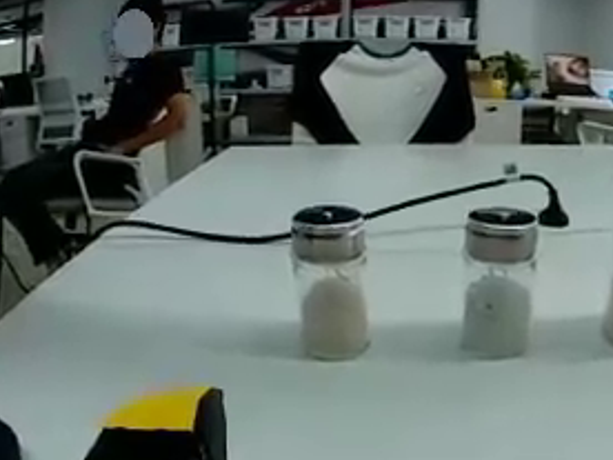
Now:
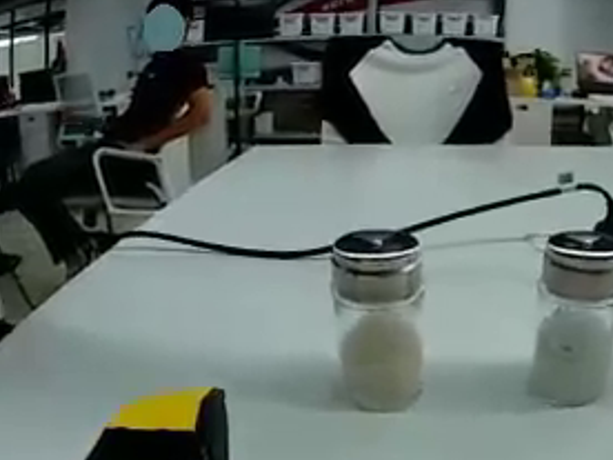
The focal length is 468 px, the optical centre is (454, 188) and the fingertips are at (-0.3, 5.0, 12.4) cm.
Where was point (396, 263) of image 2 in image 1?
[344, 229]
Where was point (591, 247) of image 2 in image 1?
[510, 221]
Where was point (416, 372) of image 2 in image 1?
[363, 326]
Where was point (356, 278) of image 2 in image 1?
[311, 242]
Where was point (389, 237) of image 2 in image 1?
[339, 211]
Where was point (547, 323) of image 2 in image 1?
[474, 287]
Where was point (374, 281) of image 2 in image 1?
[325, 243]
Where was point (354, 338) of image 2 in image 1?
[310, 300]
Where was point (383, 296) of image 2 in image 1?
[333, 257]
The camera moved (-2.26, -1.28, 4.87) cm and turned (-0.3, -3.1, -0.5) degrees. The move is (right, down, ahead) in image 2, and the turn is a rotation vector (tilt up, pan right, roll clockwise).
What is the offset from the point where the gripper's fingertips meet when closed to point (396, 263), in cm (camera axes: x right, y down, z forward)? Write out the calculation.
In image 1: (344, 229)
Lens distortion: small
Without the rotation = (344, 229) rotated by (0.3, 3.1, 0.5) degrees = (370, 225)
Shift in y = 225 - 263 = -38 px
Pixels from centre = 225 - 188 = 37 px
Depth = (focal length * move down - pixels from centre * move ahead) / shift = (468 * (-1.28) - 37 * 4.87) / (-38) = (-599.04 - 180.19) / (-38) = -779.23 / (-38) = 20.5 cm
Right of the camera = (x - centre x) * depth / focal length = (396 - 454) * 20.5 / 468 = -2.5 cm
Down from the camera = (y - centre y) * depth / focal length = (263 - 188) * 20.5 / 468 = 3.3 cm
Offset = (right, down, depth) - fingertips = (-2.5, 3.3, 20.5) - (-0.3, 5.0, 12.4) = (-2.2, -1.7, 8.1) cm
Would the fingertips close on that exact spot? no
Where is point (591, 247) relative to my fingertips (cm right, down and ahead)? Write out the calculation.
In image 1: (510, 221)
Lens distortion: too large to triangulate
Estimated depth: about 23.2 cm
Right of the camera: about 7.1 cm
Down from the camera: about 3.1 cm
Offset = (right, down, depth) - fingertips = (7.1, 3.1, 23.2) - (-0.3, 5.0, 12.4) = (7.4, -1.9, 10.8) cm
Would the fingertips close on that exact spot? no
